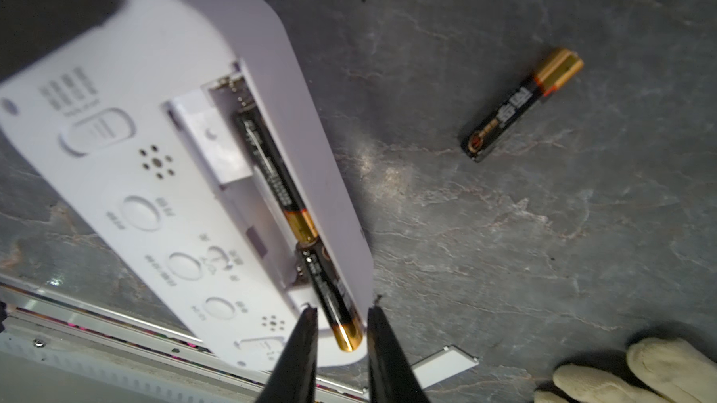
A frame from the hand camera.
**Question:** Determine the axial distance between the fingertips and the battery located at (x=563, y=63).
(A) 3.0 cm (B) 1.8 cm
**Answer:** A

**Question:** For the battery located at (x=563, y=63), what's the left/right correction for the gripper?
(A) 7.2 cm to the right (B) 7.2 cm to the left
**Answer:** A

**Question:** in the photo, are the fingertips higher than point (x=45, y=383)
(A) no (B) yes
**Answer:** B

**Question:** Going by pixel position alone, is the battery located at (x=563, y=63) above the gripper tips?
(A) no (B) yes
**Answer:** B

